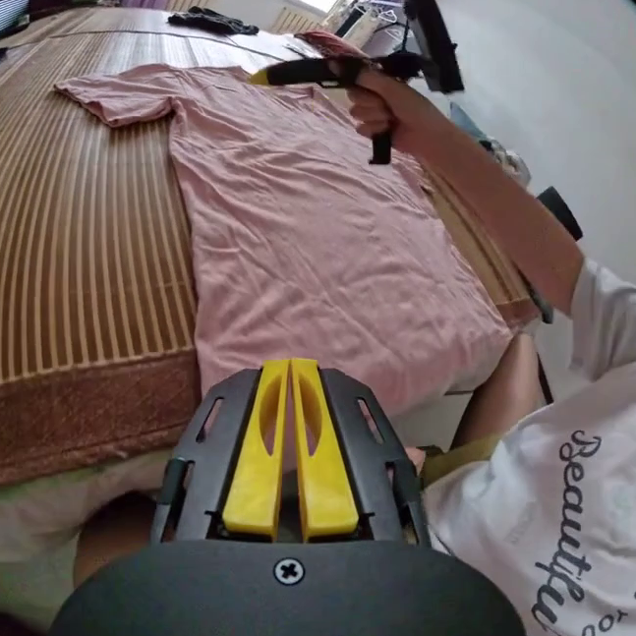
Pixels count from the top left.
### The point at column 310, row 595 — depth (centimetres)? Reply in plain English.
The point at column 310, row 595 sits 3.5 cm from the camera.

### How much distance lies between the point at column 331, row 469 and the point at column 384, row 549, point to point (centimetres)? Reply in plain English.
The real-world distance between the point at column 331, row 469 and the point at column 384, row 549 is approximately 3.0 cm.

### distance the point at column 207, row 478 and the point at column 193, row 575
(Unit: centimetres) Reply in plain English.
The direct distance between the point at column 207, row 478 and the point at column 193, row 575 works out to 3.0 cm.

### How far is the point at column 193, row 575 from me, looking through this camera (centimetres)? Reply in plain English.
From where the picture was taken, the point at column 193, row 575 is about 3.5 cm away.

